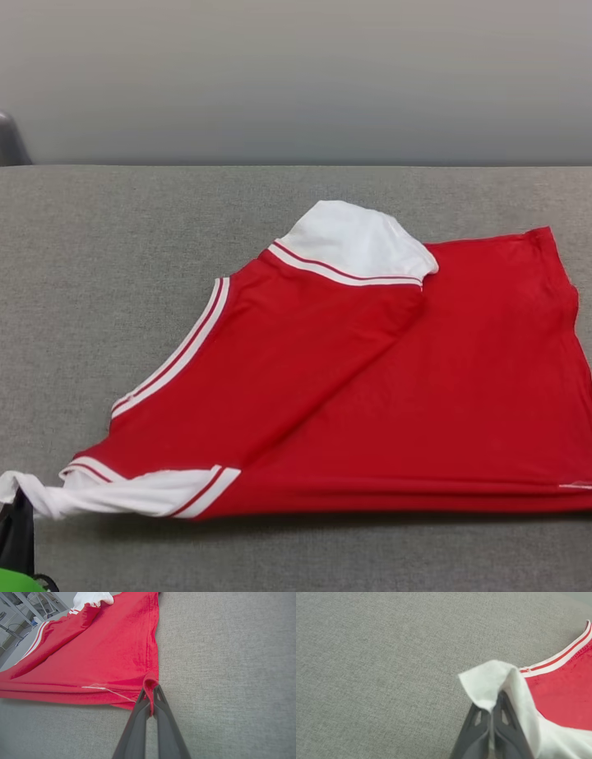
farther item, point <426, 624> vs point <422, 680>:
point <426, 624>
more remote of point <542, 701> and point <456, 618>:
point <456, 618>
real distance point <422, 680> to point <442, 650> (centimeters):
4.4
